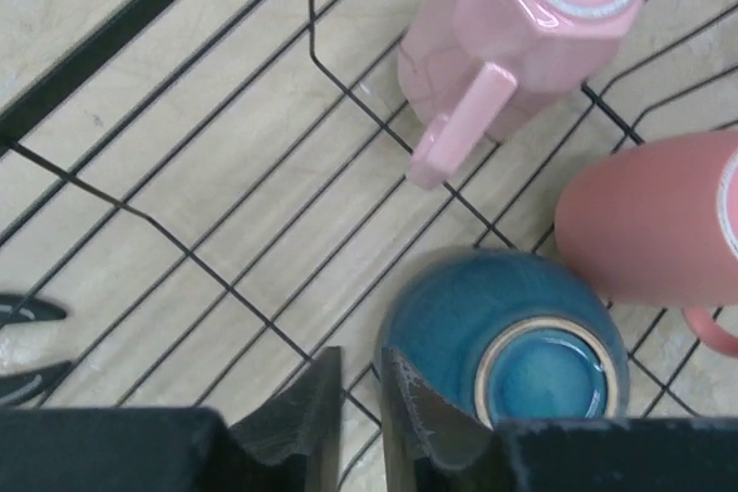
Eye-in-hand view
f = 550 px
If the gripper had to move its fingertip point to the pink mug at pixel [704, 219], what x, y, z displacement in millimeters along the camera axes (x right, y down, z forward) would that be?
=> (128, -36, 55)
